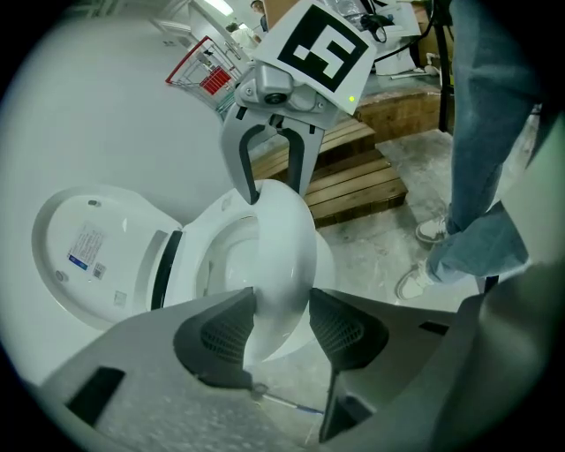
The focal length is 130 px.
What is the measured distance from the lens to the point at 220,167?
88.8 cm

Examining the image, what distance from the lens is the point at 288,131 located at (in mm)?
114

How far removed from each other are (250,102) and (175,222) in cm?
47.3

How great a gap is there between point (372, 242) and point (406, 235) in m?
0.155

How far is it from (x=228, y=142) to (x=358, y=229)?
24.90 inches

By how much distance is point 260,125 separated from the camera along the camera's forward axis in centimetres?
10.7

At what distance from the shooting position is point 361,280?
0.475 metres

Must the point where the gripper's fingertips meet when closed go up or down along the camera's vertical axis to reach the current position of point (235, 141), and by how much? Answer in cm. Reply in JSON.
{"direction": "up", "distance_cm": 13.3}

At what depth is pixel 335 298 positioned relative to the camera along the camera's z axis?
0.068 meters

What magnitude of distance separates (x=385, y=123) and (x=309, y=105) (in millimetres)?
1023

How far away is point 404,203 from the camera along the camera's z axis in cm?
51.1

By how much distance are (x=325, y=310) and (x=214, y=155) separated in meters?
1.091

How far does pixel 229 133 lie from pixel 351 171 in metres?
0.724

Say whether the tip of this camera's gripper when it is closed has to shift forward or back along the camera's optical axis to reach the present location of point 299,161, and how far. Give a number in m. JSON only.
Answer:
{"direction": "forward", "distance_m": 0.027}

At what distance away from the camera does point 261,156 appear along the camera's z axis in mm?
1056

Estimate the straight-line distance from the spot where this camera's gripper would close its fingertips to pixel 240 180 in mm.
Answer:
119

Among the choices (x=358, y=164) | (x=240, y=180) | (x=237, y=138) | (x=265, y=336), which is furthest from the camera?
(x=358, y=164)

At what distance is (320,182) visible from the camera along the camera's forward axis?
73.3cm

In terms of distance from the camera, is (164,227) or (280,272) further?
(164,227)

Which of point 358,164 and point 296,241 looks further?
point 358,164

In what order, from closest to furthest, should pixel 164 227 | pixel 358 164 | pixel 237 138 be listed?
pixel 237 138
pixel 164 227
pixel 358 164

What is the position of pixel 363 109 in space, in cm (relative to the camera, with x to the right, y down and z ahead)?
(49.4, -70.1, 59.5)

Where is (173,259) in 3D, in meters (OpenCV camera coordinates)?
(-0.333, 0.107, 0.336)

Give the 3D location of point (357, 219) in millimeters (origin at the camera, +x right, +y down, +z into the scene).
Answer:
(369, -24, 605)

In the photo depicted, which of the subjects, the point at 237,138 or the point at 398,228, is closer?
the point at 237,138

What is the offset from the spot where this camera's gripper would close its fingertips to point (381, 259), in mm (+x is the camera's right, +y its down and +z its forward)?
(403, 92, 362)

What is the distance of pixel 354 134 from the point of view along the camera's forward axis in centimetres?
64.1
